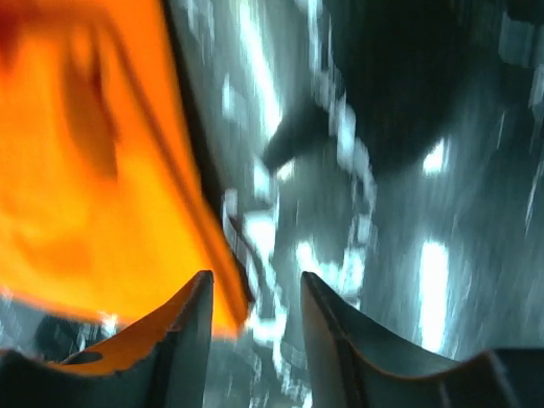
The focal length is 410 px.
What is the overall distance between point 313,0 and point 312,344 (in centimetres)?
9.7

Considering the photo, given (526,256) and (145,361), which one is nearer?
(145,361)

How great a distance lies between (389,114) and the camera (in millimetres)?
132

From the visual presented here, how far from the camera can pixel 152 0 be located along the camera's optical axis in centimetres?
12.5

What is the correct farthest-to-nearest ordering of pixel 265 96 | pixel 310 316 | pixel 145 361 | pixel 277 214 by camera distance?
pixel 277 214
pixel 265 96
pixel 310 316
pixel 145 361

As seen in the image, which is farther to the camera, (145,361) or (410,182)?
(410,182)

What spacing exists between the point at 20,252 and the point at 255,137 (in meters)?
0.157

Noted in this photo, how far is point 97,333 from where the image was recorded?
29.6cm

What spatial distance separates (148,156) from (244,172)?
0.122 feet

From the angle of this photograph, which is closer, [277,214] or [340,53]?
[340,53]

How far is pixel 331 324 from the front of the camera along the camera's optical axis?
0.306 feet

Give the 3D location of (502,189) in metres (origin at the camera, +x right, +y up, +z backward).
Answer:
(0.076, 0.005, -0.137)

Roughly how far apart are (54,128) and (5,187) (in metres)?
0.064

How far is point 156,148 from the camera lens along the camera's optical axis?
0.151m

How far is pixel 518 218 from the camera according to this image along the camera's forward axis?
0.466 ft

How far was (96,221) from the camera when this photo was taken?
17.9 cm

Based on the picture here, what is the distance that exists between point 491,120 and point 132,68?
0.114 m

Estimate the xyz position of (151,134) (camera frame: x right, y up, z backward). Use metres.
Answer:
(-0.044, 0.025, -0.148)

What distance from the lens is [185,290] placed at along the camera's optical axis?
0.397 feet

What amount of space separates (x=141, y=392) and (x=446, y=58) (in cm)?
11.3

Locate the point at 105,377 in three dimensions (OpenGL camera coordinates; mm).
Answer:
(-19, -20, -45)

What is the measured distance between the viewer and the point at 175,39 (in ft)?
0.449

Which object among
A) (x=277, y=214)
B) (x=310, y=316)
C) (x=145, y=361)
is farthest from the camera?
(x=277, y=214)
